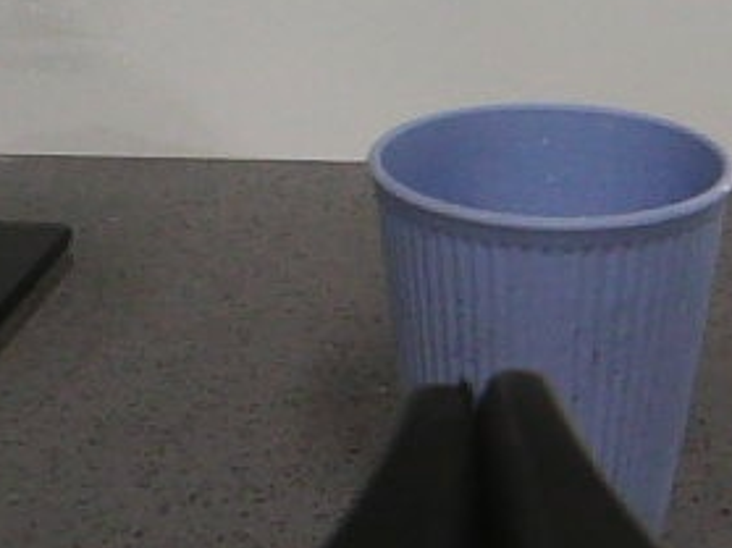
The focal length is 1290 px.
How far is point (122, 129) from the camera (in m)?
0.606
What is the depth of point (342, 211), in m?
0.548
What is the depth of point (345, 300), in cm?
46.8
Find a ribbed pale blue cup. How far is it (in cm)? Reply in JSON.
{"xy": [547, 229], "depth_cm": 25.2}
